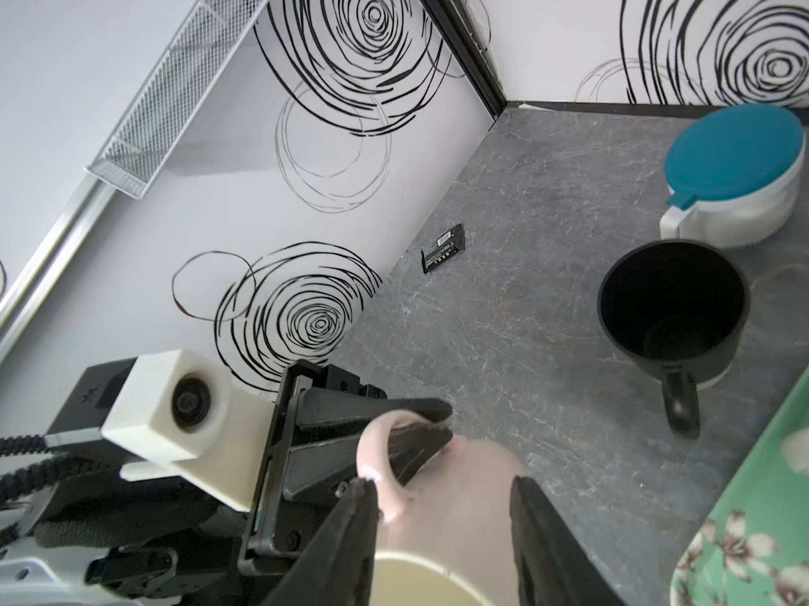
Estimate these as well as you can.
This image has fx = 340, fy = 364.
The lateral offset of the teal lid at (742, 144) from the gripper fingertips is 23.5 cm to the right.
The lateral offset of the handle at (681, 398) from the gripper fingertips is 15.5 cm to the right.
The lateral offset of the mug at (674, 295) from the gripper fingertips is 20.0 cm to the right.
The lateral offset of the green flowered tray at (799, 541) from the gripper fingertips is 22.9 cm to the right.
In this camera frame, the fingers aim at the green flowered tray at (799, 541) once they move down.
The approach-axis offset between the TCP and the green flowered tray at (799, 541) is 6.4 cm.
In the gripper's forward direction, the gap from the tips to the handle at (681, 398) measures 10.4 cm.
